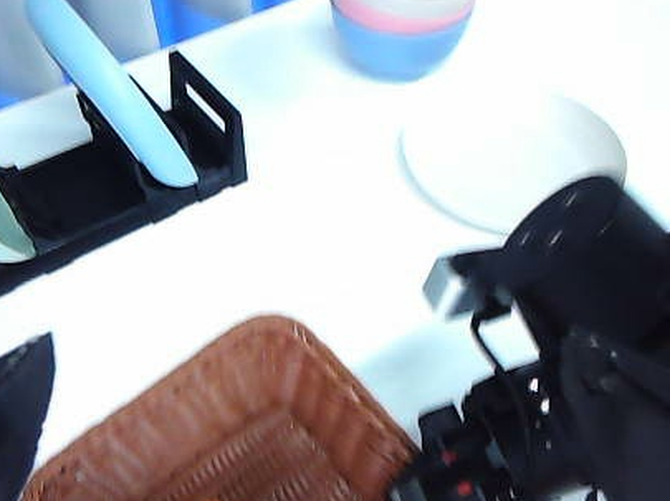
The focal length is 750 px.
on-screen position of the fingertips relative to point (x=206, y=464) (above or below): above
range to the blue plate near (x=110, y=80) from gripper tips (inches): 16.9
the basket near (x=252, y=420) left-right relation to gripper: left
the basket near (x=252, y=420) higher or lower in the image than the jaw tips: lower
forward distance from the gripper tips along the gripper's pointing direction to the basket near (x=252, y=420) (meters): 0.312
